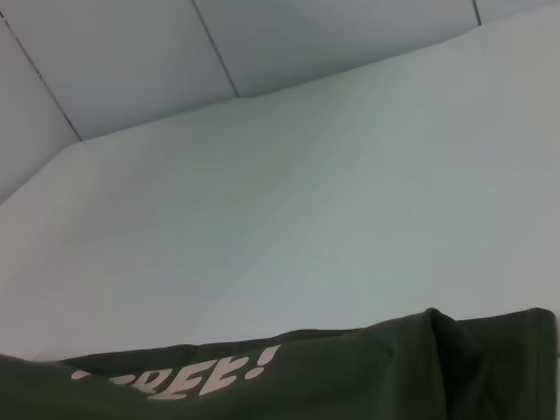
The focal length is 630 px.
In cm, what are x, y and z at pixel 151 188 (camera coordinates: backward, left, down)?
(-86.5, 17.3, -2.9)

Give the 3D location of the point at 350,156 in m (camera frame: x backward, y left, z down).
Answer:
(-0.693, -0.077, -0.058)

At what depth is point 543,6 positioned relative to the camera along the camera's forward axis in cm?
81.9

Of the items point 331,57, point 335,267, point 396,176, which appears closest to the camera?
point 335,267

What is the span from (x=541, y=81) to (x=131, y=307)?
0.47m

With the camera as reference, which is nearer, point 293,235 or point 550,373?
point 550,373

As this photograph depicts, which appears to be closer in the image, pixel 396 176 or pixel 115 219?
pixel 396 176

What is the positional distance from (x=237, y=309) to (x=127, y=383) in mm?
104

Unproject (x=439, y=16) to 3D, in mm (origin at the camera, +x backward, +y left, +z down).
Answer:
(-865, -218, -264)

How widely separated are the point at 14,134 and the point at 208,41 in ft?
1.29

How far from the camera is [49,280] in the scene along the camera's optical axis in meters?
0.75

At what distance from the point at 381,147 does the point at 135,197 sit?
1.180 feet

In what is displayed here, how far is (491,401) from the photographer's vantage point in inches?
13.38

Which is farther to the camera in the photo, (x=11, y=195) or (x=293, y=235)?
(x=11, y=195)

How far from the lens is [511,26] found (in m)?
0.82

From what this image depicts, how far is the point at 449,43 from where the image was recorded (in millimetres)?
859

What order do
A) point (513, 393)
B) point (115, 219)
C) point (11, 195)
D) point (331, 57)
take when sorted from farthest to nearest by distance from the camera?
1. point (11, 195)
2. point (331, 57)
3. point (115, 219)
4. point (513, 393)

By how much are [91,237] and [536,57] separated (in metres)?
0.57

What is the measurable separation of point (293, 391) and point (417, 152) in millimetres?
336

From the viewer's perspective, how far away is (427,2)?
0.86 meters

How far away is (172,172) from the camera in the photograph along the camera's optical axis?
34.78 inches

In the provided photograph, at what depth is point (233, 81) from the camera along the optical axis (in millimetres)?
1037

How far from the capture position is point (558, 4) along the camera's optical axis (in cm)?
80.6
